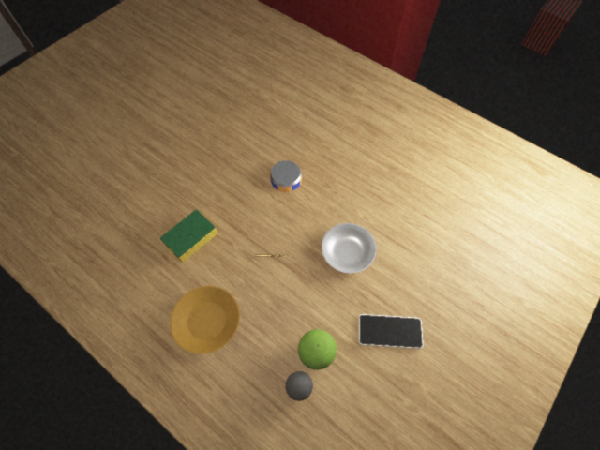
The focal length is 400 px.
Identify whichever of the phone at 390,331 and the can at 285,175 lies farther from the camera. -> The can is more distant.
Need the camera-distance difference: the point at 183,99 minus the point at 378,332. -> The point at 183,99 sits 13.3in further back.
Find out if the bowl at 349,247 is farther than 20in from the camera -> Yep
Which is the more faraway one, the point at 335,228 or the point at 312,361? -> Looks like the point at 335,228.
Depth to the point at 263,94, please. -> That's 48.8in.
